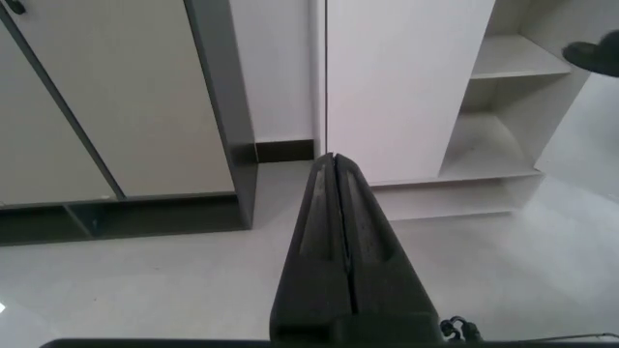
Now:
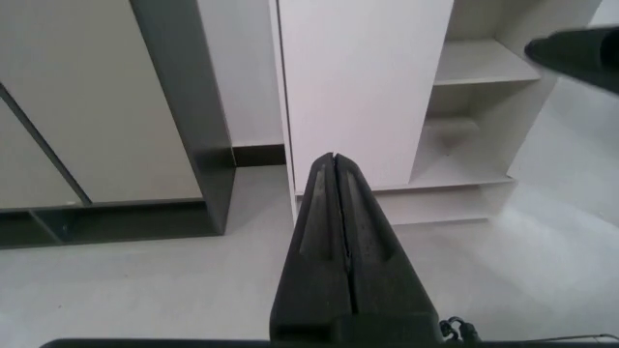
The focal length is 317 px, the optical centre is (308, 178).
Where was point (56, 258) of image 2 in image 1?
[88, 252]
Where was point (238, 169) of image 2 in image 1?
[260, 165]
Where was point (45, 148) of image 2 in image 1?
[86, 143]
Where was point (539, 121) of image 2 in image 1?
[569, 114]
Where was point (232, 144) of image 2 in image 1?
[255, 140]
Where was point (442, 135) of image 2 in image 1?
[467, 130]
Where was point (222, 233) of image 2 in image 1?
[250, 227]
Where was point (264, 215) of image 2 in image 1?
[290, 209]
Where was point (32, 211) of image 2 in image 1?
[66, 205]
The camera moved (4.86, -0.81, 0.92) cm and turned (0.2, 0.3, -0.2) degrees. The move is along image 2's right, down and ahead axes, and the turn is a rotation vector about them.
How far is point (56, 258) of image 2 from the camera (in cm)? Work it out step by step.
In image 1: (88, 252)
Lens distortion: small
Without the rotation = (88, 252) rotated by (-0.2, -0.3, 0.2) degrees = (85, 253)
Parallax in x = 85 - 56 = 29 px
Pixels from centre = 85 - 308 = -223 px
Depth = (focal length * move right - pixels from centre * move ahead) / parallax = (317 * 4.86 - (-223) * 0.92) / 29 = (1540.62 - (-205.16)) / 29 = 1745.78 / 29 = 60.2 cm
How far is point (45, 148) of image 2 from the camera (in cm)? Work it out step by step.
In image 1: (86, 143)
Lens distortion: small
Without the rotation = (86, 143) rotated by (-0.2, -0.3, 0.2) degrees = (84, 143)
Parallax in x = 84 - 45 = 39 px
Pixels from centre = 84 - 308 = -224 px
Depth = (focal length * move right - pixels from centre * move ahead) / parallax = (317 * 4.86 - (-224) * 0.92) / 39 = (1540.62 - (-206.08)) / 39 = 1746.7 / 39 = 44.8 cm
